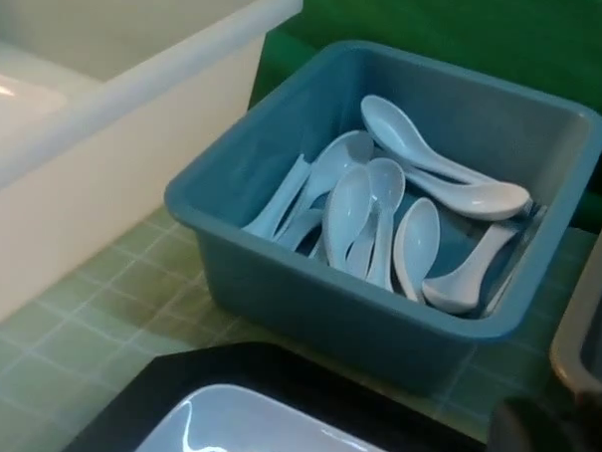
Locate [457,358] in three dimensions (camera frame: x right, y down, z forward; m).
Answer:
(0.091, 0.078, 0.537)

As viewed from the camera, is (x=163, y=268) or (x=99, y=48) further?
(x=99, y=48)

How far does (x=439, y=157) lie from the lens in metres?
0.754

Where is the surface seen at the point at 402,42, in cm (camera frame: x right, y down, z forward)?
(8.4, -15.3, 76.1)

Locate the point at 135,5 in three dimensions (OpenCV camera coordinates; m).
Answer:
(-0.145, -0.194, 0.787)

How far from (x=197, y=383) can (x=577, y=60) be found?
15.06 inches

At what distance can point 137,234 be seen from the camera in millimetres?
671

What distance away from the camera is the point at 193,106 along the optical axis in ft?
2.157

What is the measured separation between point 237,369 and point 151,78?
19.4cm

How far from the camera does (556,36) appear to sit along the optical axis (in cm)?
69.4

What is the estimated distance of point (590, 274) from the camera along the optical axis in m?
0.547

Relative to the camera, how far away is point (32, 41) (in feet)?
2.916

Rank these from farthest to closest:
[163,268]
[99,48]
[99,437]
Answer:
[99,48] > [163,268] > [99,437]

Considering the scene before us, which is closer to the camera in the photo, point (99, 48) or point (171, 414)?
point (171, 414)

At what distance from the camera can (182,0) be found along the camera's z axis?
0.753m

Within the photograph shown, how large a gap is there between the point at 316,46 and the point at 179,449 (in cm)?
42.2

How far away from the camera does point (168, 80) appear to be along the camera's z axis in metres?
0.590

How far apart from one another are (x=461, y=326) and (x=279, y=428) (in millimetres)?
119

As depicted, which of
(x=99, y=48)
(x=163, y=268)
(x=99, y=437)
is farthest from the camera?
(x=99, y=48)

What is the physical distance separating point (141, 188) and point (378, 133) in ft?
0.679

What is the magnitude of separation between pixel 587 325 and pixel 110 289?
310 millimetres

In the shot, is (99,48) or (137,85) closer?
(137,85)

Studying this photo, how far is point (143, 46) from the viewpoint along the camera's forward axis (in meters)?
0.804
